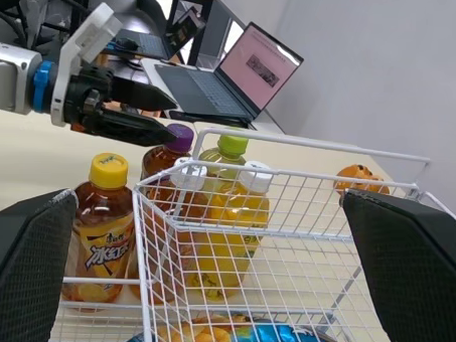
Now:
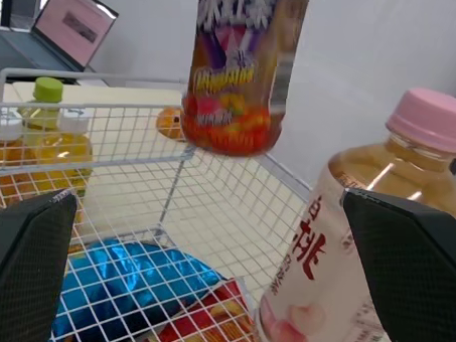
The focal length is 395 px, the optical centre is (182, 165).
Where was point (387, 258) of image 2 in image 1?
on the gripper
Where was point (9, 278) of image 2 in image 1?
on the gripper
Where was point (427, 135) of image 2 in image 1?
out of view
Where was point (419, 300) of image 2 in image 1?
on the gripper
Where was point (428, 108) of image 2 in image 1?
out of view
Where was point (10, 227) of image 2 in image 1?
on the gripper
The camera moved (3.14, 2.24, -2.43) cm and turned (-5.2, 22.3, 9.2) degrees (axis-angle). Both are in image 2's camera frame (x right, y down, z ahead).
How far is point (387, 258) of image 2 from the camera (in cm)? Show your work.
In image 1: it moves with the camera, so can't triangulate
Depth: about 8.4 cm
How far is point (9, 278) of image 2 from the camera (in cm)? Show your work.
In image 1: it moves with the camera, so can't triangulate
Depth: about 6.3 cm
